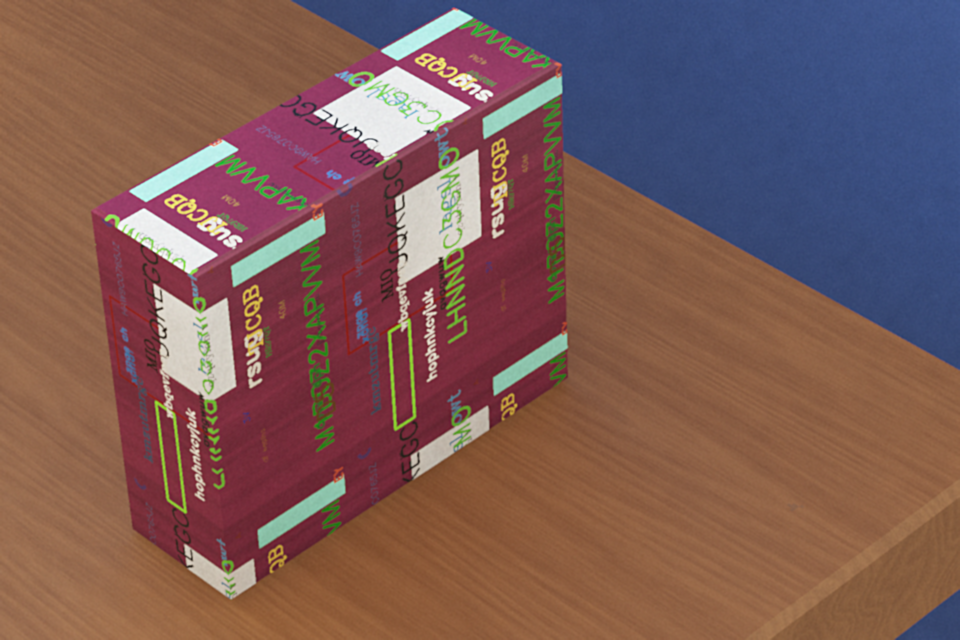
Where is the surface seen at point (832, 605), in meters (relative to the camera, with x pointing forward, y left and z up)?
(0.612, -0.066, -0.053)

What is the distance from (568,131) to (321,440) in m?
0.226

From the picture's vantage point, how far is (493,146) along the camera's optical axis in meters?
0.607

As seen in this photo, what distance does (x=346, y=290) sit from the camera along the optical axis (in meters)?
0.594

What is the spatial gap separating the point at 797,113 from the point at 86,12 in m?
0.168

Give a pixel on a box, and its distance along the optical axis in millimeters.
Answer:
(336,296), 593 millimeters

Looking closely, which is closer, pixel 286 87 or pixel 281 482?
pixel 281 482

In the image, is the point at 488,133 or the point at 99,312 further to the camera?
the point at 99,312

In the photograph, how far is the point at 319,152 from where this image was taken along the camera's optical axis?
0.590 metres

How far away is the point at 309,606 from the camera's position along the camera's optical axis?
23.96 inches

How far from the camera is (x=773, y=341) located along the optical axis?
2.184 ft

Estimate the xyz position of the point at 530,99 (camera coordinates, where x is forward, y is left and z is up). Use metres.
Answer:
(0.609, -0.009, 0.041)

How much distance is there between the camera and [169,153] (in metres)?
0.725

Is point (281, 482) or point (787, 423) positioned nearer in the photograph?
point (281, 482)

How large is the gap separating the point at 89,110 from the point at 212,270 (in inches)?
7.19

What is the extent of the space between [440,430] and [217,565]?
5.4cm

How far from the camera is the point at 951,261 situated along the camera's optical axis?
0.735 meters

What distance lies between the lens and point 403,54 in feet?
2.015
